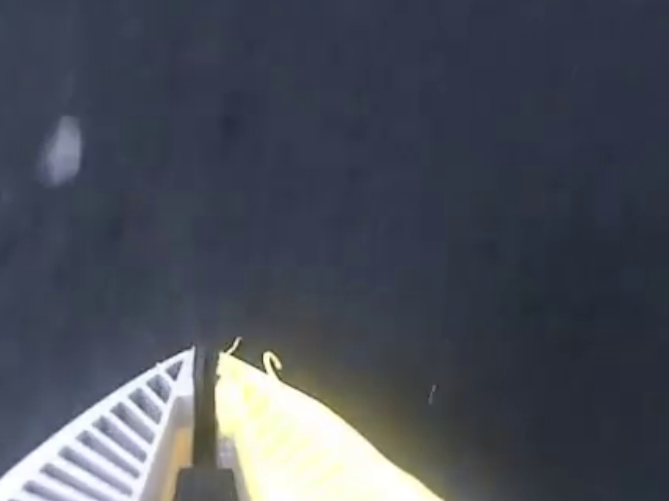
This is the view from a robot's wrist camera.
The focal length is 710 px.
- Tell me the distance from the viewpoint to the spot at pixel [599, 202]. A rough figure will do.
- approx. 7 inches
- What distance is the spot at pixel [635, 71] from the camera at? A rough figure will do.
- approx. 7 inches
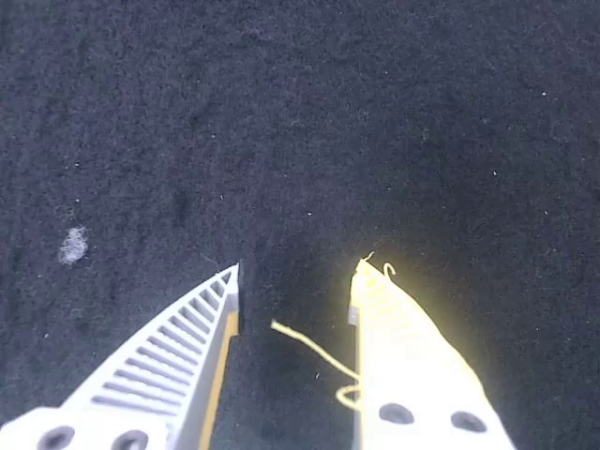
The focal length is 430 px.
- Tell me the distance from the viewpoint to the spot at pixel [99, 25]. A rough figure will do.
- approx. 7 inches
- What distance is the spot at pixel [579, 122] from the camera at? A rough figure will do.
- approx. 7 inches
